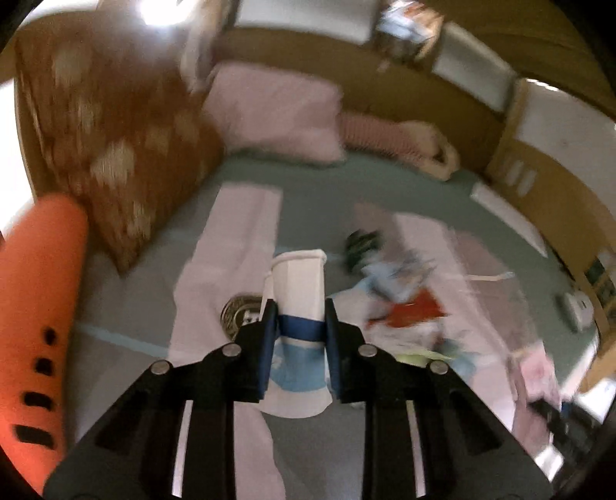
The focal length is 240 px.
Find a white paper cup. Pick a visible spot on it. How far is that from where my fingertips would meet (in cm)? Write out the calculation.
Where the fingertips would meet: pixel (297, 310), depth ≈ 13.1 cm
White paper cup: pixel (298, 278), depth ≈ 10.9 cm
Forward = object depth - fingertip depth = 10.9 - 13.1 = -2.2 cm
Right of the fingertips ≈ 0.0 cm
Down from the fingertips ≈ -2.1 cm
Straight-line distance = sqrt(forward^2 + right^2 + down^2) = sqrt((-2.2)^2 + 0.0^2 + (-2.1)^2) = 3.0 cm
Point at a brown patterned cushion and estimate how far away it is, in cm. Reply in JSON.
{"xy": [125, 139], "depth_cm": 25.7}
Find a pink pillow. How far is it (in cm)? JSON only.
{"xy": [281, 112], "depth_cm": 64.3}
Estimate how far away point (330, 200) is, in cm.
52.3
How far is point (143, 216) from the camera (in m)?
0.29
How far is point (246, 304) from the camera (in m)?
0.29
